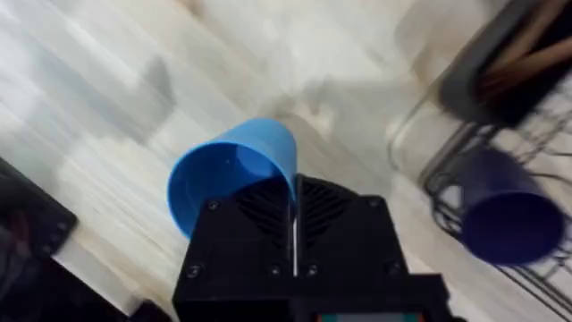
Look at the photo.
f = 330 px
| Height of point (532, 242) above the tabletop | 4 inches |
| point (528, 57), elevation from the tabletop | 4 inches |
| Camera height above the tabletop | 15 inches |
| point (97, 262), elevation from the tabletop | 0 inches |
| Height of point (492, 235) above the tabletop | 3 inches |
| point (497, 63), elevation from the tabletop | 3 inches |
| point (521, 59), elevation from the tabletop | 4 inches |
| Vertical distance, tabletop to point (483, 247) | 4 inches |
